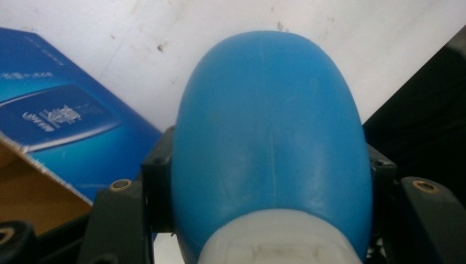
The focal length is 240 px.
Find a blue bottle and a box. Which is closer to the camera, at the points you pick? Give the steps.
Blue bottle: pixel (270, 158), depth ≈ 6.7 cm
Box: pixel (82, 140), depth ≈ 20.3 cm
Comparison: 6.7 < 20.3
Answer: blue bottle
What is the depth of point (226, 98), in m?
0.075
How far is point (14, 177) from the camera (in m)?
0.236
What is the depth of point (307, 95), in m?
0.074
